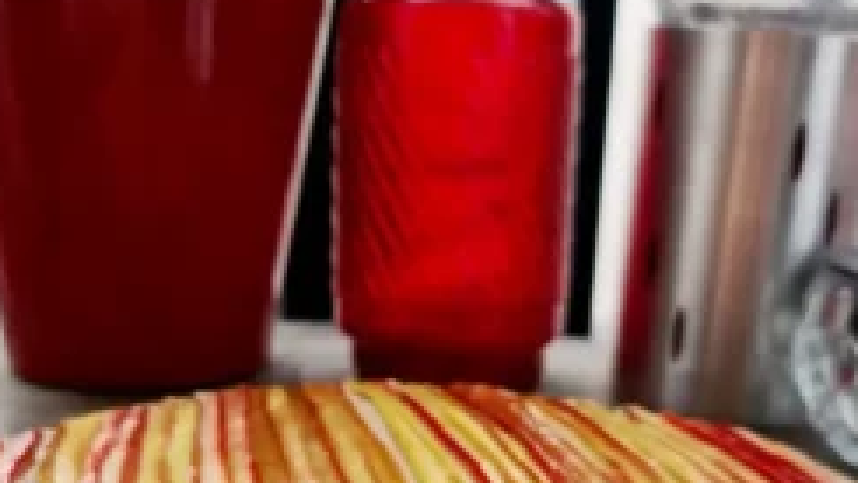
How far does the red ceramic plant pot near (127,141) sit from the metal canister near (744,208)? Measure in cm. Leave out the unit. 15.3
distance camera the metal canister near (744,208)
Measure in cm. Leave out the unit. 56.3
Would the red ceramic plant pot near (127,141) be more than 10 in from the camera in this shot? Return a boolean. True
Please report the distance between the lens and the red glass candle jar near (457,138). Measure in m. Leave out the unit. 0.581
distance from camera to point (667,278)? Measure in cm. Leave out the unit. 57.9
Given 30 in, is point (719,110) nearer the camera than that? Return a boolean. True
